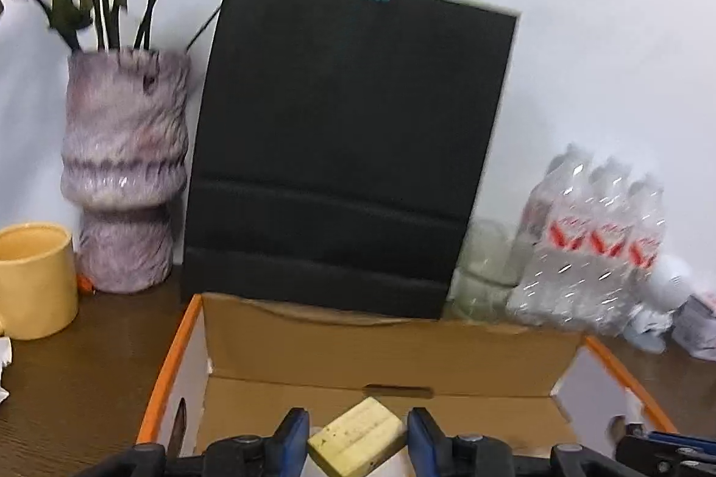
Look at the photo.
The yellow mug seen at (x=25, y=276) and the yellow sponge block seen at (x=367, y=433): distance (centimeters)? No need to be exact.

About 33 cm.

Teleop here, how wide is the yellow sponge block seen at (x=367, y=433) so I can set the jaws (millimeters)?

About 20 mm.

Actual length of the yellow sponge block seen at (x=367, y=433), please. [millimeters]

About 28 mm.

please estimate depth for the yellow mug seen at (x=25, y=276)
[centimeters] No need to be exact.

About 30 cm.

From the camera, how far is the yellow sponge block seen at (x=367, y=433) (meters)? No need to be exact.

About 0.14 m.

